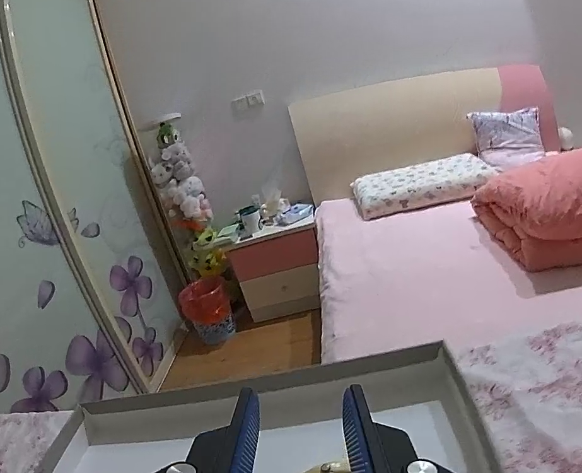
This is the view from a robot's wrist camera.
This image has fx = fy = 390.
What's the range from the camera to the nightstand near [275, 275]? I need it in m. about 1.90 meters
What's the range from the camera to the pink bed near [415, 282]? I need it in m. about 1.05 meters
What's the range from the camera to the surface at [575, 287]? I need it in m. about 0.79 meters
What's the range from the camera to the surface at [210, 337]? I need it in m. about 1.90 meters
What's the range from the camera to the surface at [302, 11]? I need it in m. about 1.84 meters
